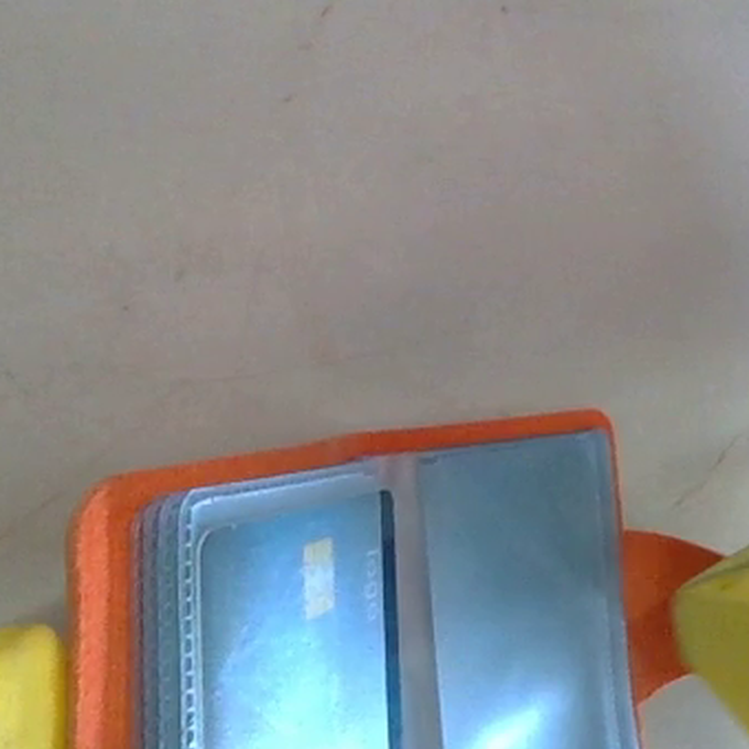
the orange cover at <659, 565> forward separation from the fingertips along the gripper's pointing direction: 10 cm
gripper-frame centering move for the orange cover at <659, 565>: Right: 4 cm and down: 7 cm
